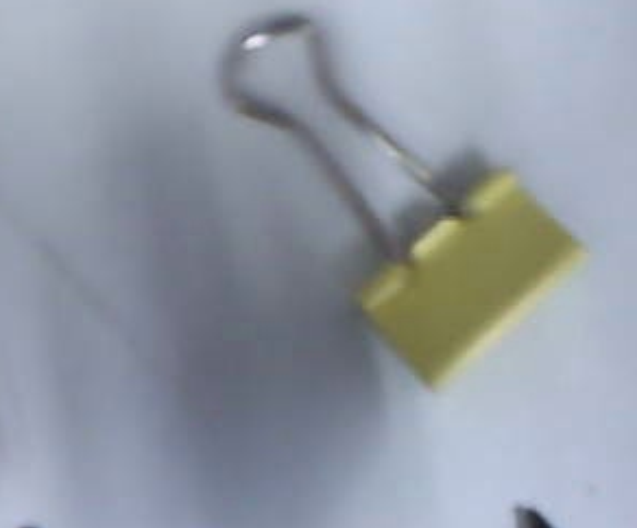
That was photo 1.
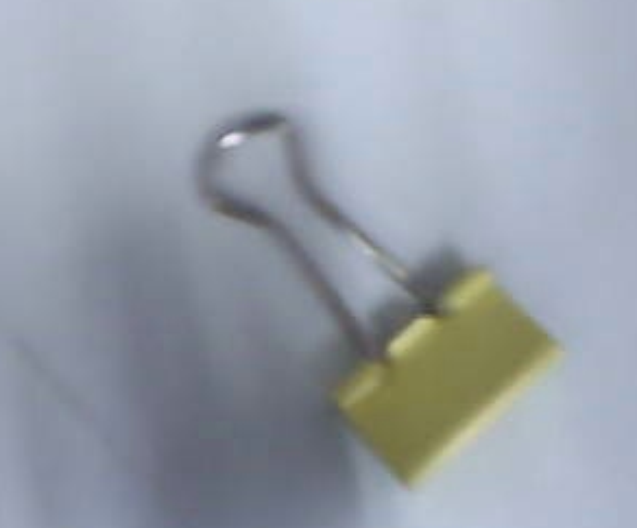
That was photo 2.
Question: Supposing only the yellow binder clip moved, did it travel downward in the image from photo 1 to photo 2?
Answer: yes

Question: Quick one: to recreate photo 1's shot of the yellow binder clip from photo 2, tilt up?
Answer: no

